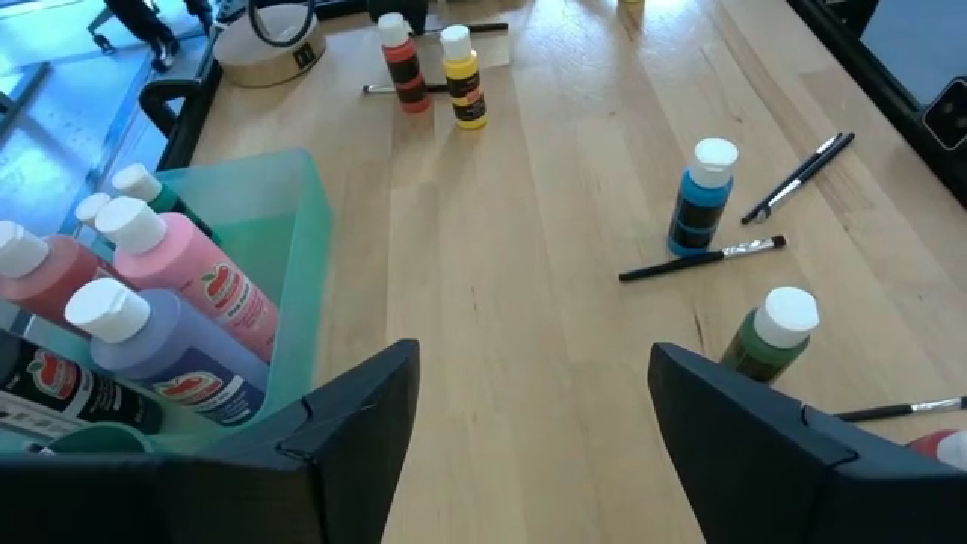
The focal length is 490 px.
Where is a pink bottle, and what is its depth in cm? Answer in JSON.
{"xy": [169, 257], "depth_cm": 28.7}
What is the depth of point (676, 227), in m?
0.38
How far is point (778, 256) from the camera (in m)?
0.38
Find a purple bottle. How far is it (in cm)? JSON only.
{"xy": [159, 345], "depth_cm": 25.4}
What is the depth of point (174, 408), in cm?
38.6
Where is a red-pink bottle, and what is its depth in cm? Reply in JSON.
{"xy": [49, 265], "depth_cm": 29.3}
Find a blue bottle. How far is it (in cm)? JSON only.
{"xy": [703, 194], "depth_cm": 33.8}
